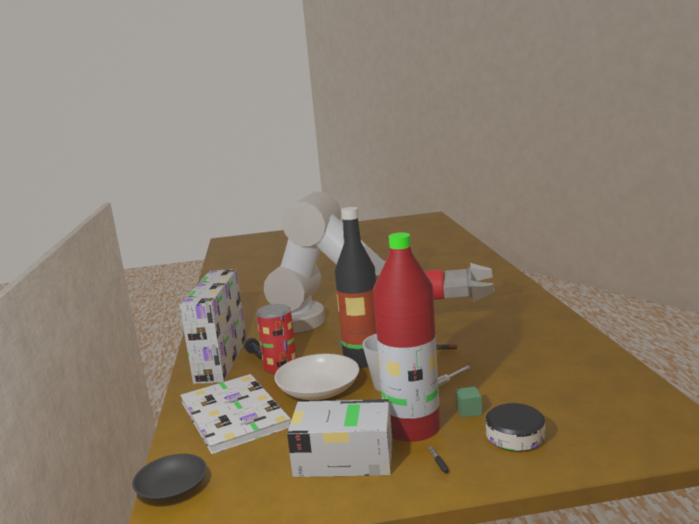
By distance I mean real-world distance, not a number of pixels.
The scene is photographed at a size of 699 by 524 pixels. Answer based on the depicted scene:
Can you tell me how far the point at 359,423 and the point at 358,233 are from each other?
392mm

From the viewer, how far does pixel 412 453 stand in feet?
3.10

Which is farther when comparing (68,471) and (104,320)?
(104,320)

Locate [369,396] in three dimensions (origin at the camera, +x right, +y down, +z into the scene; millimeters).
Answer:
(34, 233, 1122)

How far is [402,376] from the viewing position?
946mm

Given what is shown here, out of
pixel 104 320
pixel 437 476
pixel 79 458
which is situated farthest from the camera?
pixel 104 320

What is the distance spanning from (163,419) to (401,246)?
1.716 feet

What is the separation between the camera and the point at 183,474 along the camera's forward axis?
0.94 m

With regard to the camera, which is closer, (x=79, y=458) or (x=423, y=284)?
(x=423, y=284)

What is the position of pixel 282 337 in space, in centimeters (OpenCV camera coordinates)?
(-12.5, 14.1, 121.0)

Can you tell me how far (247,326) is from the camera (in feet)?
4.87

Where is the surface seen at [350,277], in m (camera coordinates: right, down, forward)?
(0.002, 0.028, 1.176)

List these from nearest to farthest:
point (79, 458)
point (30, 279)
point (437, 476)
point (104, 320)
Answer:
point (437, 476) → point (30, 279) → point (79, 458) → point (104, 320)

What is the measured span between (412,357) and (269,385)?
36.2cm

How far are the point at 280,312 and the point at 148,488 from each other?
402mm

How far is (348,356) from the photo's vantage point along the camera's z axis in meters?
1.23

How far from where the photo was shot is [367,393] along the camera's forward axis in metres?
1.13

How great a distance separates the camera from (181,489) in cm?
90.6

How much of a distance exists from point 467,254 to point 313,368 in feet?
2.63

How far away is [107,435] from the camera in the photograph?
188.5cm

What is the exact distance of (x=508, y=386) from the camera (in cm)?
111.2

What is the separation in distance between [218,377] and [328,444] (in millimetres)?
390
